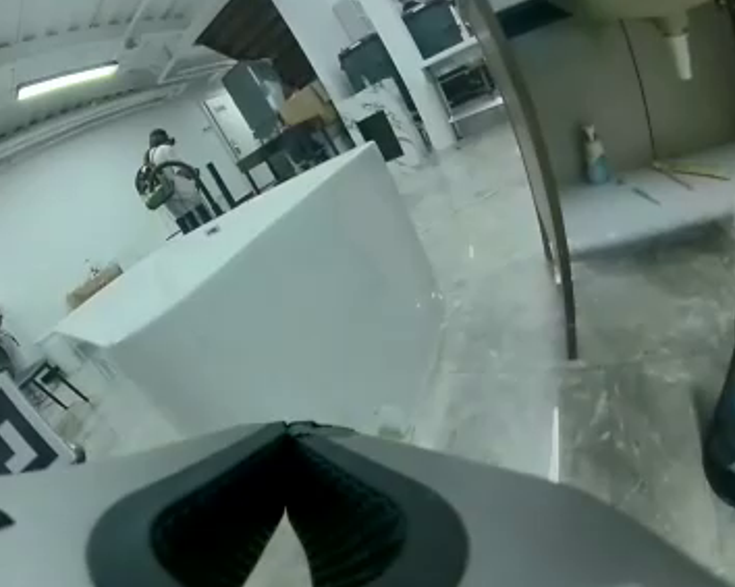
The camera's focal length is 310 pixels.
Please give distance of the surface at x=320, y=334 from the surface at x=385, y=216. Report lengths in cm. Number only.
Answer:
36.0
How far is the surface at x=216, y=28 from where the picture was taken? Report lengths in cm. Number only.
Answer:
288.8
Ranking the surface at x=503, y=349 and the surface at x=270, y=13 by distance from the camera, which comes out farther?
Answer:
surface at x=270, y=13
